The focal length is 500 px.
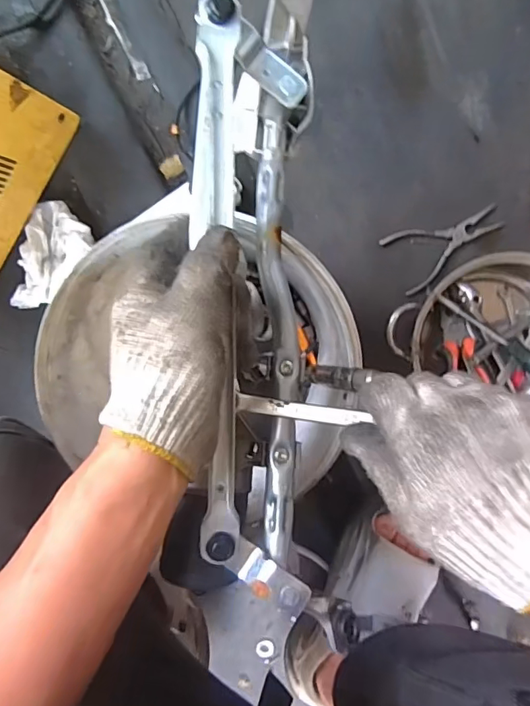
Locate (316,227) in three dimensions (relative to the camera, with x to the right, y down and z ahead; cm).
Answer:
(6.7, -16.6, 65.5)

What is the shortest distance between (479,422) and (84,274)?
1.043 ft

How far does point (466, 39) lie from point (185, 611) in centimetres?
81.5

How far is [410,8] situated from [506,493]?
0.61m

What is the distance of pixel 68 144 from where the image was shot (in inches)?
24.63

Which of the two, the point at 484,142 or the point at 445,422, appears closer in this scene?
the point at 445,422

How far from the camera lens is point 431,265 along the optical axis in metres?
0.64

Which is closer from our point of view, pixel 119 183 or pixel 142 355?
pixel 142 355

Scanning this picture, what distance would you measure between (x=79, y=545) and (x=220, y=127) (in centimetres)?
25.5

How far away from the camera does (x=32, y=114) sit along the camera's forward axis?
54.8 cm

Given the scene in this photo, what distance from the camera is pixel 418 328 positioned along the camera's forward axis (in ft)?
1.89

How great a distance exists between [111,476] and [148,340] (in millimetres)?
74

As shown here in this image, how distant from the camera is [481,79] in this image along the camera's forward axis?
2.006 ft

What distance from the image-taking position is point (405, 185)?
0.63m

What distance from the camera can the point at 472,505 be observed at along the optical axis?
24.7 centimetres

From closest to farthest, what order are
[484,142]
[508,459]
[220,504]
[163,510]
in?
[508,459], [163,510], [220,504], [484,142]

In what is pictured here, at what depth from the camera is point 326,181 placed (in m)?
0.65

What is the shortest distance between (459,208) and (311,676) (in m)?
0.62

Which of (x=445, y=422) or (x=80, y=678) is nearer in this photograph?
(x=445, y=422)

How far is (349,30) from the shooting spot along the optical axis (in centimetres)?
61.6

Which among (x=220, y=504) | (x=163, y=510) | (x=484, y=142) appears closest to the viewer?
(x=163, y=510)

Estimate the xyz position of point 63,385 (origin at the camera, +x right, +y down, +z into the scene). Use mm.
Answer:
(-178, 27, 439)

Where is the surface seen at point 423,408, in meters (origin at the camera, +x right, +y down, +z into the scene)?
(0.085, 0.030, 0.273)
